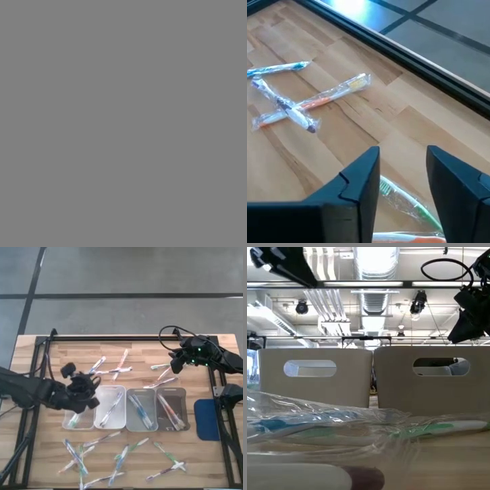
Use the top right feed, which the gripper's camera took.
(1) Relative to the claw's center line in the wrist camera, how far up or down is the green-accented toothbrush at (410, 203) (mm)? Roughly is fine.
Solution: 121 mm down.
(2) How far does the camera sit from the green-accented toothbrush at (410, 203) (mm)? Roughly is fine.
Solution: 249 mm.
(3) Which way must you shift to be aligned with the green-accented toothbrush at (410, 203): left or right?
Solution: Right.
